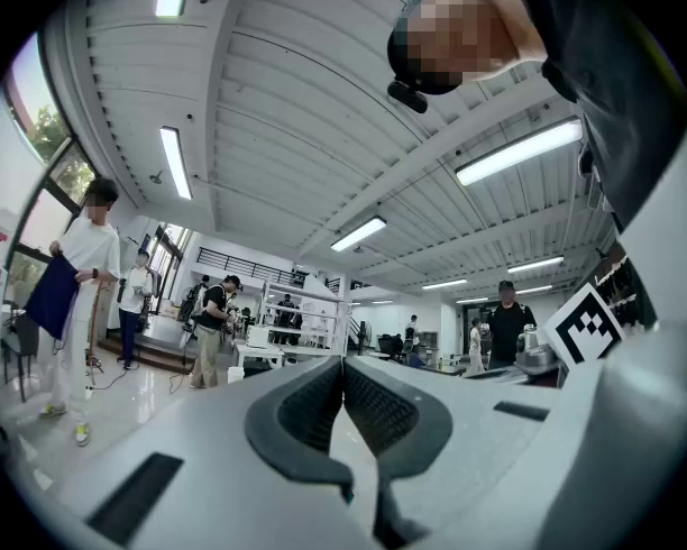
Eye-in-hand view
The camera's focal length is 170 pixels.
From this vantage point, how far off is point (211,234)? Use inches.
117.8 inches

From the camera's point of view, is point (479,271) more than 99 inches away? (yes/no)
yes

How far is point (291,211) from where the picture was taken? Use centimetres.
261.5 centimetres

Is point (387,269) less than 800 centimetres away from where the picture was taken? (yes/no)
yes

